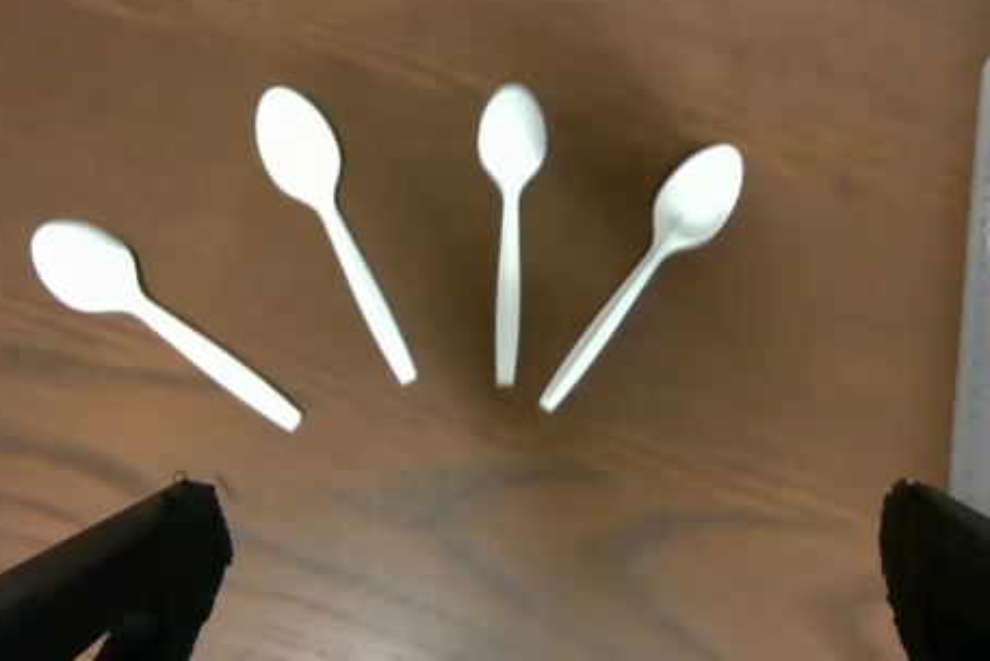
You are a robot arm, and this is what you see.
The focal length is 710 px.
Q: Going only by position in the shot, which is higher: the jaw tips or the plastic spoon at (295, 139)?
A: The plastic spoon at (295, 139) is higher in the shot.
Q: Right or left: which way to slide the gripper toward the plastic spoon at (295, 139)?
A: That's left.
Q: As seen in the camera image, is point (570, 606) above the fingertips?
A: No.
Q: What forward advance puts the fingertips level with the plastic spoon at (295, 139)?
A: That'd be 11.4in.
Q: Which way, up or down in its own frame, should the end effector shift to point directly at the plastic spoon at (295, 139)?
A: It's down in the gripper's frame.
